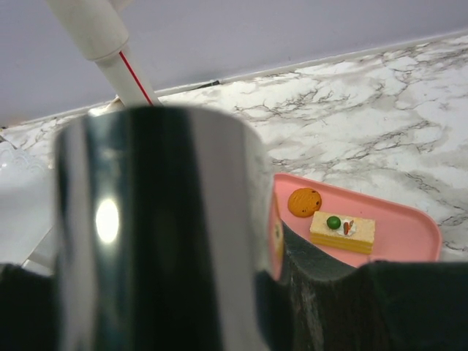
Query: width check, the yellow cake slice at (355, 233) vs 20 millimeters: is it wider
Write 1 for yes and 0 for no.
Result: 1
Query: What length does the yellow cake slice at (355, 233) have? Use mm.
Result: 65 millimeters.
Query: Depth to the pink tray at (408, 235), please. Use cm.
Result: 31.4 centimeters.
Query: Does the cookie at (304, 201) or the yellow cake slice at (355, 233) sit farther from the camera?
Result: The cookie.
